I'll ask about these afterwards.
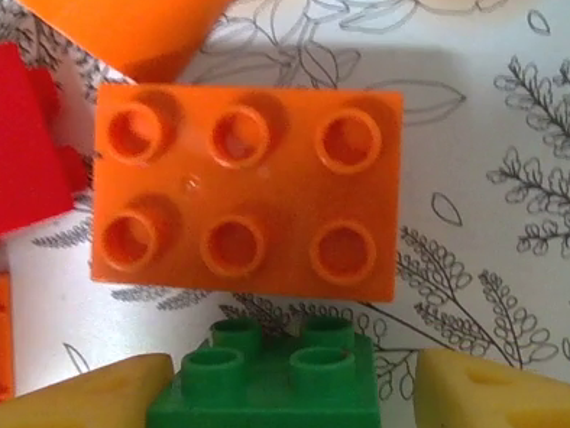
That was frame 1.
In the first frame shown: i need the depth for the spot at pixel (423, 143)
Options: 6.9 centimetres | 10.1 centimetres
10.1 centimetres
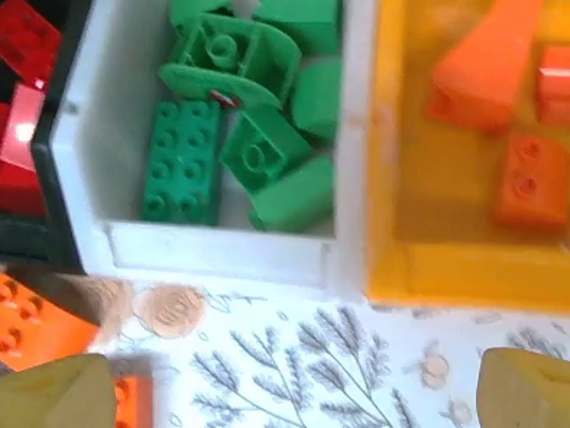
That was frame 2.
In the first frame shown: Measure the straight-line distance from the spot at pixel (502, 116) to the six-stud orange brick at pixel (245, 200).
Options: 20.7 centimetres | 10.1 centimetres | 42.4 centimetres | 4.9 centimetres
4.9 centimetres
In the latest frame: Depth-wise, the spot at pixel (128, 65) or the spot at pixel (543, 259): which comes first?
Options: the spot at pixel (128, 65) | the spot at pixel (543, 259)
the spot at pixel (543, 259)
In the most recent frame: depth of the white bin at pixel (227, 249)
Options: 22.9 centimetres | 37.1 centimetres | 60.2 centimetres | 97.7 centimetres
22.9 centimetres
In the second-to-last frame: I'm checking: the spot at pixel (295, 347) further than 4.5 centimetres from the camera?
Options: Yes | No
Yes
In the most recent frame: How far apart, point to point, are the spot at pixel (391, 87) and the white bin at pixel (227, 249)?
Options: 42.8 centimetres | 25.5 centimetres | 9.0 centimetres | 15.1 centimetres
9.0 centimetres
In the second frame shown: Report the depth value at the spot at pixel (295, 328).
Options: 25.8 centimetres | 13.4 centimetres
25.8 centimetres
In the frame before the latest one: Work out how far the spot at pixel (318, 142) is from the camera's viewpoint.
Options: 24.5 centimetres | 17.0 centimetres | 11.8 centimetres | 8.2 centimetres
8.2 centimetres
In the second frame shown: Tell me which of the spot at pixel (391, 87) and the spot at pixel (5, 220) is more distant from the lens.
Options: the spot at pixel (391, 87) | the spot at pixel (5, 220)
the spot at pixel (5, 220)
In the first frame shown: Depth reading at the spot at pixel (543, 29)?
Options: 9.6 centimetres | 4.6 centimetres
9.6 centimetres
